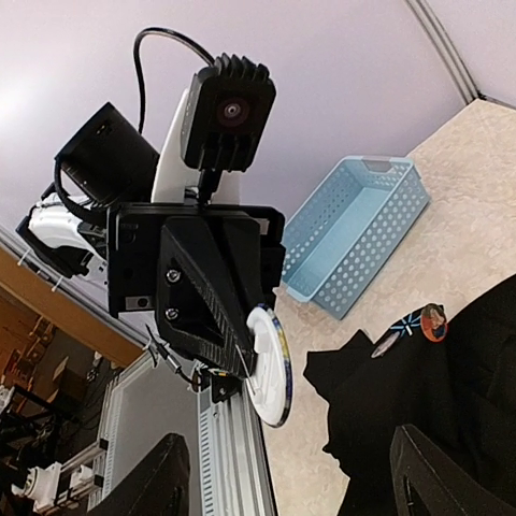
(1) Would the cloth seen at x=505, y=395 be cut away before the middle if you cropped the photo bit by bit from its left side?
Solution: no
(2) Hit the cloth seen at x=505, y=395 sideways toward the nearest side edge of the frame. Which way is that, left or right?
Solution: right
